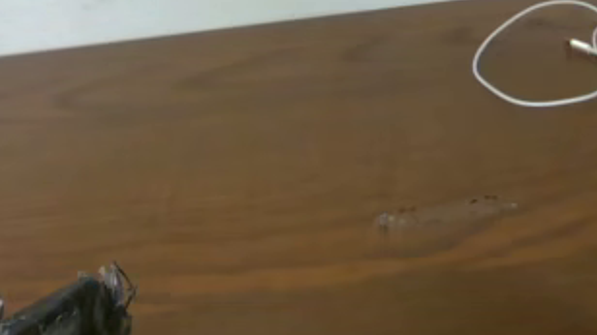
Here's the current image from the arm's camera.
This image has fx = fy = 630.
what's the real distance the spot at pixel [161, 190] to the spot at pixel [375, 84]
(in centimetres)
Answer:
Around 17.7 centimeters.
what's the real distance the spot at pixel [97, 212] to the spot at pixel [295, 324]
(in centimetres)
Answer:
Around 17.0 centimeters.
what's the real distance the spot at pixel [117, 97] to the spot at pixel [400, 68]
(in centimetres)
Answer:
Around 23.4 centimeters.
